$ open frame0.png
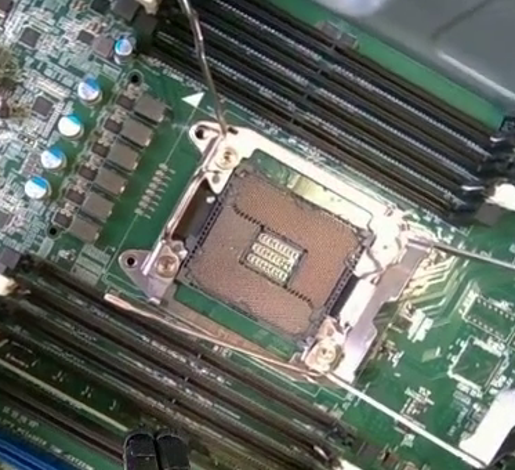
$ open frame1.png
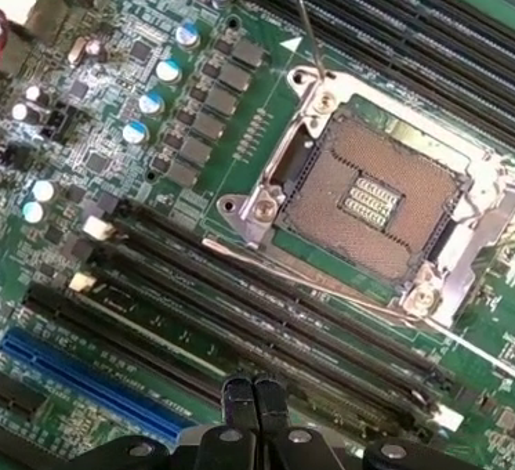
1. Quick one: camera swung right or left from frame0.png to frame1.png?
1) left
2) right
1
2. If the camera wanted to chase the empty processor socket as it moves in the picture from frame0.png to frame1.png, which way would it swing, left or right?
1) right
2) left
1
